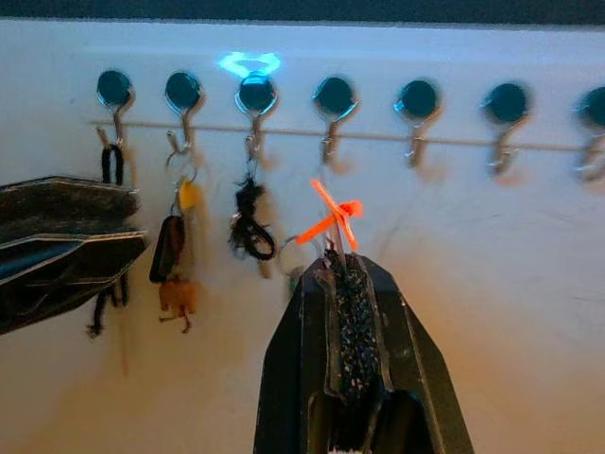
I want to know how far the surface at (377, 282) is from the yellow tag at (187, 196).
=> Close to 0.126m.
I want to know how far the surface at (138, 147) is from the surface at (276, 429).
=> Close to 0.170m.
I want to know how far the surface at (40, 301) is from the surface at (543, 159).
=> Close to 0.192m.
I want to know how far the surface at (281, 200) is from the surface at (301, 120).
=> Close to 0.039m.
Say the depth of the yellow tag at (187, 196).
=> It's 0.188m away.
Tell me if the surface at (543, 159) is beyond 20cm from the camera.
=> no
